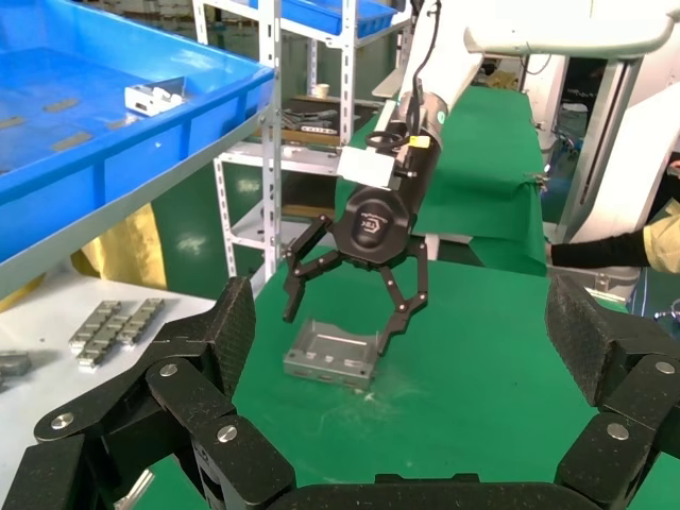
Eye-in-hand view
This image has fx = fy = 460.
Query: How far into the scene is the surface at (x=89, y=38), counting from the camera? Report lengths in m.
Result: 0.583 meters.
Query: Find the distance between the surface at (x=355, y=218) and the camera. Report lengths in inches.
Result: 15.7 inches.
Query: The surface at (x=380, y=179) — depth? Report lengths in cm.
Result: 38.9 centimeters.
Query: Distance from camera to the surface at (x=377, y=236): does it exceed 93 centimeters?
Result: No.
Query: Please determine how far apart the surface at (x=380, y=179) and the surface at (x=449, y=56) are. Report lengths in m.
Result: 0.219 meters.
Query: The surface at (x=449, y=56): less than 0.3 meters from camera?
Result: No.
